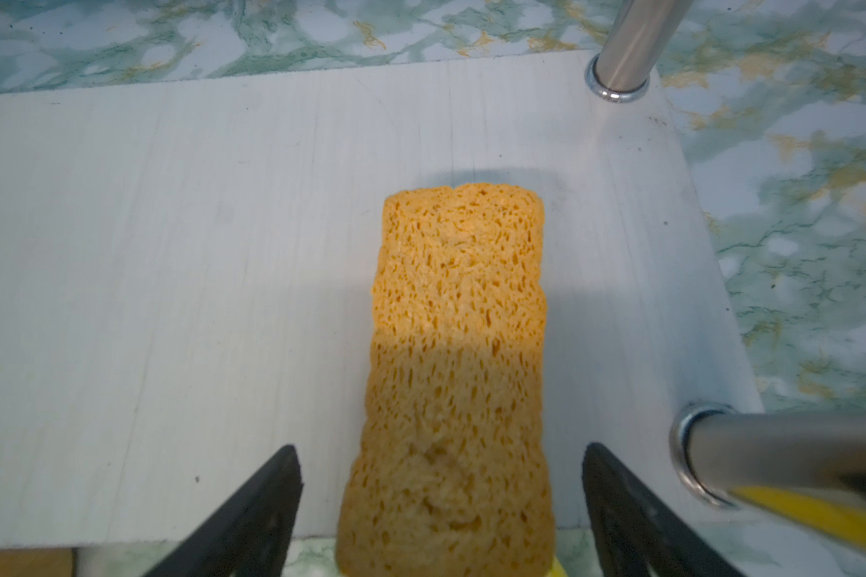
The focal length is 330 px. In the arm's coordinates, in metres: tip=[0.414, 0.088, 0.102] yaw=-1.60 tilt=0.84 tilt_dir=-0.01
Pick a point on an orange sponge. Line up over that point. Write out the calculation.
Orange sponge: pixel (457, 293)
Spot straight below the gripper: (436, 460)
Gap right in the image ~ 0.007 m
Gap up in the image ~ 0.043 m
Image right, in the arm's axes = (cos(yaw), sin(yaw)) = (cos(-1.60), sin(-1.60)) = (-0.029, -1.000)
Image up, in the arm's axes = (-sin(yaw), cos(yaw)) = (1.000, -0.029)
Move = gap right * image right + gap up * image up = 0.007 * (-0.029, -1.000) + 0.043 * (1.000, -0.029) = (0.043, -0.008) m
Target = tip + move = (0.414, 0.088) + (0.043, -0.008) = (0.457, 0.080) m
Length of the move = sqrt(0.043**2 + (-0.008)**2) = 0.044 m
Already lined up (within 0.02 m)? 0.044 >= 0.02, so no
